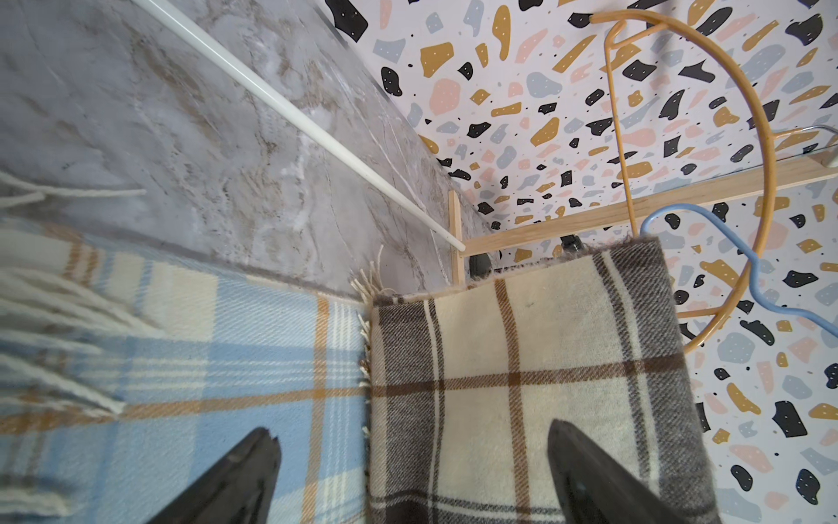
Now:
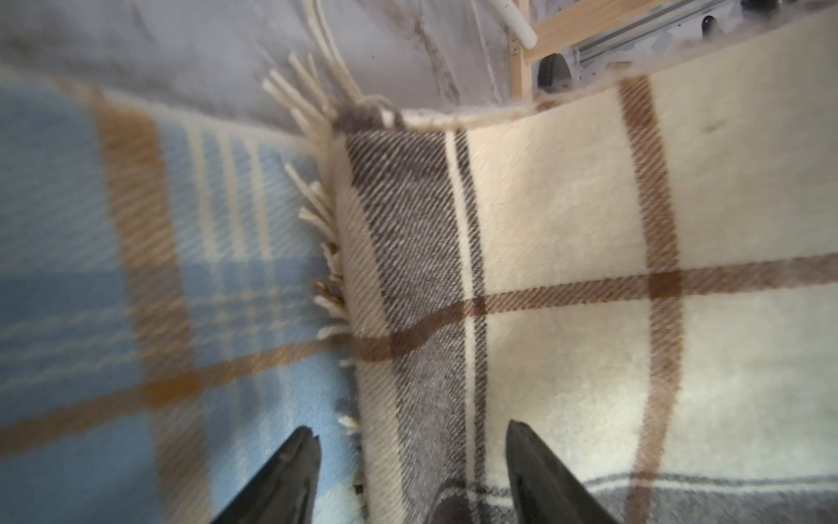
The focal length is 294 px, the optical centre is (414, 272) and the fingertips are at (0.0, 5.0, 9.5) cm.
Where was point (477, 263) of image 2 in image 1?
[440, 361]
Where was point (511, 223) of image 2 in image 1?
[455, 342]
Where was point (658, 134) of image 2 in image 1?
[509, 305]
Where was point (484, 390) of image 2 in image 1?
[441, 435]
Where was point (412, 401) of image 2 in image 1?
[395, 421]
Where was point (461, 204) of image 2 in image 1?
[432, 332]
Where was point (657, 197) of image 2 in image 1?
[512, 334]
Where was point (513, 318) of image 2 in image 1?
[456, 393]
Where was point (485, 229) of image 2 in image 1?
[444, 344]
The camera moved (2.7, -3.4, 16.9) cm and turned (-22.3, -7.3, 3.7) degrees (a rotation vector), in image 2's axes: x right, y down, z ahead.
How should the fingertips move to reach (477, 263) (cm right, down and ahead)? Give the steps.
Match in image 1: (440, 361)
Lens distortion: small, but non-square pixels can throw off triangulation
Depth by eye ≈ 12.3 cm
Right of the camera = (x - centre x) × depth / focal length = (477 - 414) × 12.3 / 294 = 2.6 cm
Down from the camera = (y - centre y) × depth / focal length = (263 - 272) × 12.3 / 294 = -0.4 cm
Offset = (right, down, depth) - fingertips = (2.6, -0.4, 12.3) - (0.0, 5.0, 9.5) = (2.6, -5.4, 2.8) cm
Would the fingertips close on that exact spot? no
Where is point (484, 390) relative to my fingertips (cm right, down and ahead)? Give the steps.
Match in image 1: (441, 435)
Lens distortion: small, but non-square pixels can throw off triangulation
Depth by eye ≈ 13.5 cm
Right of the camera ≈ 3.2 cm
Down from the camera ≈ 5.1 cm
Offset = (right, down, depth) - fingertips = (3.2, 5.1, 13.5) - (0.0, 5.0, 9.5) = (3.2, 0.1, 4.0) cm
Would the fingertips close on that exact spot? no
